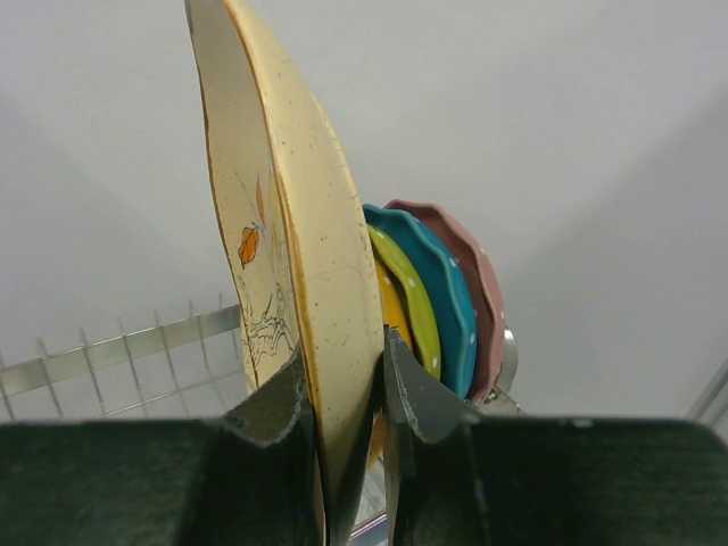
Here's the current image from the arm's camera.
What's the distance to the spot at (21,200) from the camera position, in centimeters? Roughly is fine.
47
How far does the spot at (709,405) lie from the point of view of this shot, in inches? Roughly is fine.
26
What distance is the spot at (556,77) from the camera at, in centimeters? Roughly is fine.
44
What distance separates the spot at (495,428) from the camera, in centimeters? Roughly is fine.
3
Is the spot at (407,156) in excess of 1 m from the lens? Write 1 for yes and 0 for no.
0
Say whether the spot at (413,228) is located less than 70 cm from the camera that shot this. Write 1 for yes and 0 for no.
1
